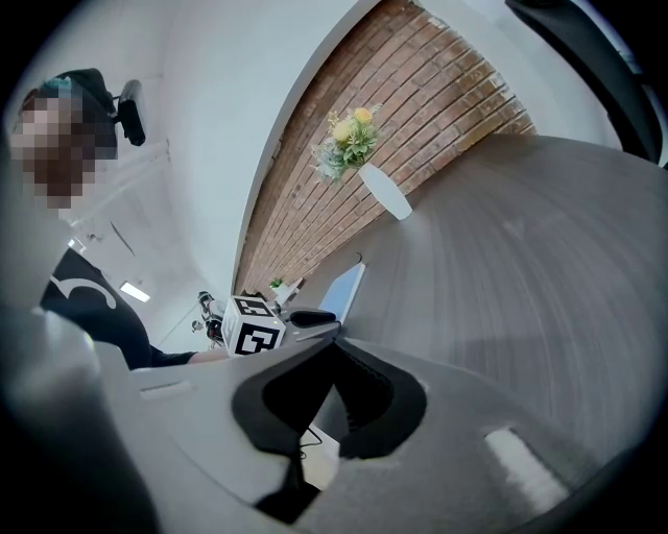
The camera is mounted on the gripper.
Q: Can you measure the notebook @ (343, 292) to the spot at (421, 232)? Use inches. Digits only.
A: 9.4
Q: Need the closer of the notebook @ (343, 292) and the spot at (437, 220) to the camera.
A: spot at (437, 220)
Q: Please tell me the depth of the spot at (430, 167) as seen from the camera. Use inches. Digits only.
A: 20.8
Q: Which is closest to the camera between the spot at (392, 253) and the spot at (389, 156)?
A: spot at (392, 253)
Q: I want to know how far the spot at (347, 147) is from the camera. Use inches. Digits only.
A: 15.1
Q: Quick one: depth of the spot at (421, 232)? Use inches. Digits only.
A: 12.8
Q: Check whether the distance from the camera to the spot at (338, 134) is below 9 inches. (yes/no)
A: no
